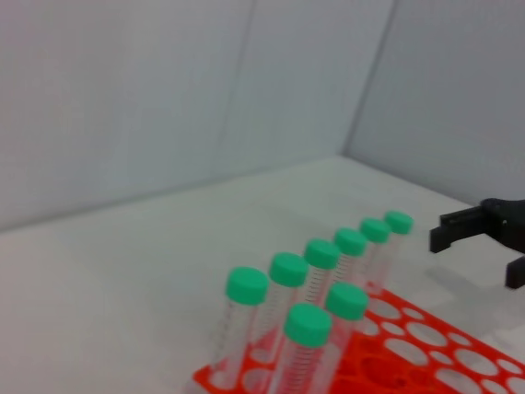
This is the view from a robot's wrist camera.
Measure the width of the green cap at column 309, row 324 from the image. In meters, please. I'd say 0.020m.
